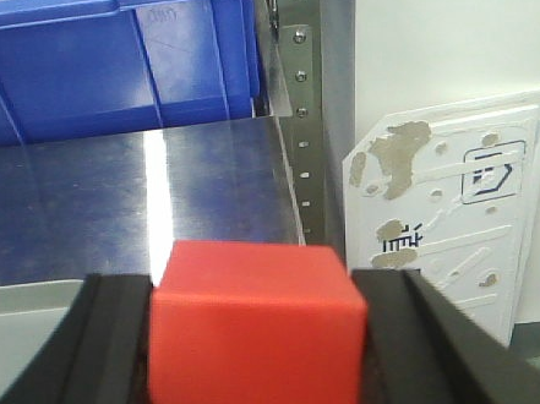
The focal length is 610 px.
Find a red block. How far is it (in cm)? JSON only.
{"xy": [256, 334], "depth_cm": 8.7}
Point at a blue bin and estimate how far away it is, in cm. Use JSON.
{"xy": [136, 39], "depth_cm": 51.5}
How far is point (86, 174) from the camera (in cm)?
51.7
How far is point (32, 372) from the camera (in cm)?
8.7
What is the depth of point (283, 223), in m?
0.44
